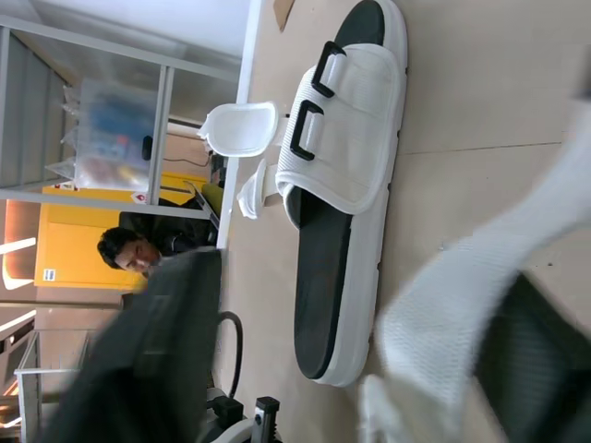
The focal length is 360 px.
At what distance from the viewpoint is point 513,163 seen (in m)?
0.160

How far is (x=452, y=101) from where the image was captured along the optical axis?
19.6 cm

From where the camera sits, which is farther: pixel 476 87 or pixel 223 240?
pixel 223 240

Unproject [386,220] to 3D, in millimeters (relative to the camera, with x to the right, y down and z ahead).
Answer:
(57, -3, 232)

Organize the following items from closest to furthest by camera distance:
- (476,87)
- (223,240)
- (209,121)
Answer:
1. (476,87)
2. (209,121)
3. (223,240)

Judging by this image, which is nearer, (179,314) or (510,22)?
(179,314)

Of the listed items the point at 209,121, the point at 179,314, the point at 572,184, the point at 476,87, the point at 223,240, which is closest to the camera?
the point at 179,314

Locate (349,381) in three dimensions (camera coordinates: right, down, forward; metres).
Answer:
(0.034, 0.101, 0.232)

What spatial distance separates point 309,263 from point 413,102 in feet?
0.420

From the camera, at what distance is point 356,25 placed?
251 mm

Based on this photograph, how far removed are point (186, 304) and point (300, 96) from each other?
0.175m

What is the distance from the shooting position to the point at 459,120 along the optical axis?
191mm

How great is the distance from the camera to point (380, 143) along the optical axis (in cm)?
21.9

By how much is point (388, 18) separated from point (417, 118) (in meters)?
0.065

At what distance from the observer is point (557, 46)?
0.149 metres

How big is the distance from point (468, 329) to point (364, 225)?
150mm

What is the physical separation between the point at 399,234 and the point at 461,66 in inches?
3.89

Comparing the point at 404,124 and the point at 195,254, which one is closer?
the point at 195,254

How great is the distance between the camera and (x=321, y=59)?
21.3 cm

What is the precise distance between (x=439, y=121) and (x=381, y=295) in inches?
4.29

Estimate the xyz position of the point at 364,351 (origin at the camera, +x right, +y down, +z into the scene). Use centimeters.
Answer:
(4.1, 7.8, 22.4)

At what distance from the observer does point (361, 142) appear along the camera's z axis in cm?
21.7

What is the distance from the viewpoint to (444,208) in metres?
0.193
